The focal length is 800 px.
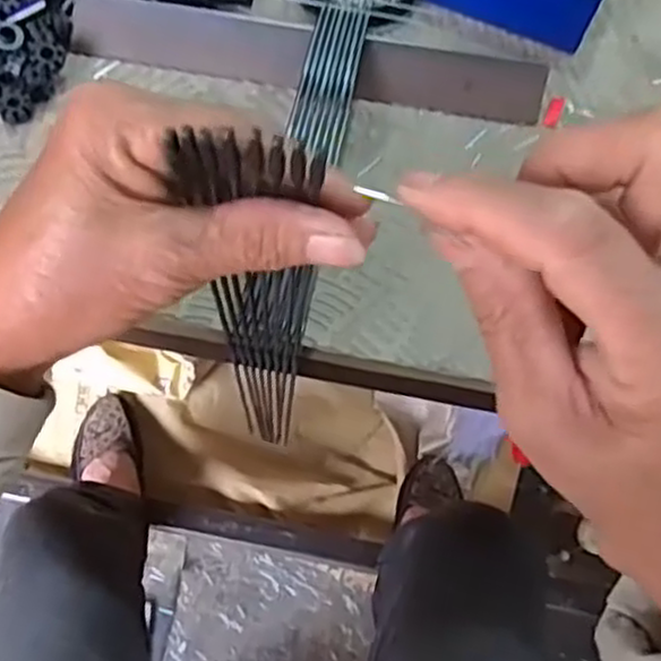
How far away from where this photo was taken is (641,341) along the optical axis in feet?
0.572

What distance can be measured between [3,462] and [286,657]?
37.48 inches

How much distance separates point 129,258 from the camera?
216 millimetres

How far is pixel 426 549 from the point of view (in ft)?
1.904

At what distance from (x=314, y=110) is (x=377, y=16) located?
0.361 feet

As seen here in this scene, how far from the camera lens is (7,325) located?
0.720 feet

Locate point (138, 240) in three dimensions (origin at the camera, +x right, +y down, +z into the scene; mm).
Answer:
(-52, -24, 215)

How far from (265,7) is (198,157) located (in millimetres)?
352

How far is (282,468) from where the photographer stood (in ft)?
3.690

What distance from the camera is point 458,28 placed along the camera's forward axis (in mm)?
534

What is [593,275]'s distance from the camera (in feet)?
0.562

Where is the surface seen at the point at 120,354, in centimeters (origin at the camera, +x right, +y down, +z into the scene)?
(-28.8, 3.3, 107.7)

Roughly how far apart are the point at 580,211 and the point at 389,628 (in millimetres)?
469

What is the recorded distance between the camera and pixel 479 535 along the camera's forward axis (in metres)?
0.574

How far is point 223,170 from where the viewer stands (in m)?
0.220

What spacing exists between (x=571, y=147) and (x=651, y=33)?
42.0cm

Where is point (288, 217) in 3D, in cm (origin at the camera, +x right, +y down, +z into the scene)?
(-1.2, -3.1, 22.2)
